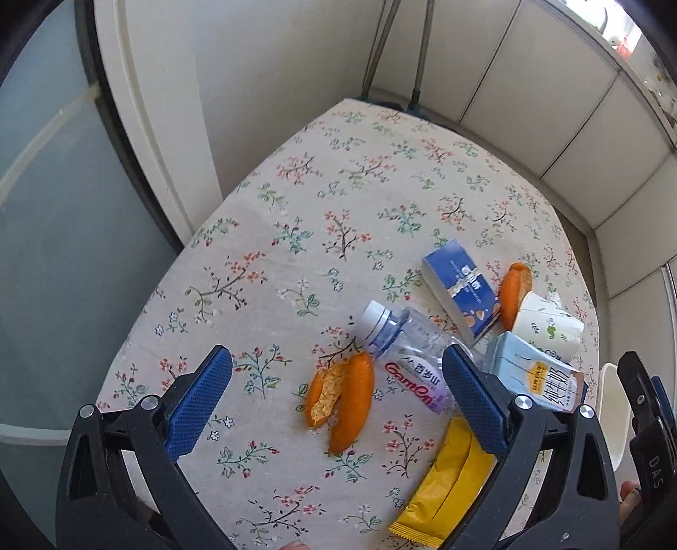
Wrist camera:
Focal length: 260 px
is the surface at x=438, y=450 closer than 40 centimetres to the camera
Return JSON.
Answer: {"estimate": true}
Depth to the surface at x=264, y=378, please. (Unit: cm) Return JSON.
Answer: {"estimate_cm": 20}
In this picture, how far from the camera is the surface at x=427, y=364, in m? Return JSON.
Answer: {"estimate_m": 0.17}
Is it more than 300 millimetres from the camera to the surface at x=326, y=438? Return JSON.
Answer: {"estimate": false}
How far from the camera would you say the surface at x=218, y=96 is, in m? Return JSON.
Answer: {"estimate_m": 0.30}
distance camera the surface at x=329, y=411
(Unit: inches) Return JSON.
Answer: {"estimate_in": 7}
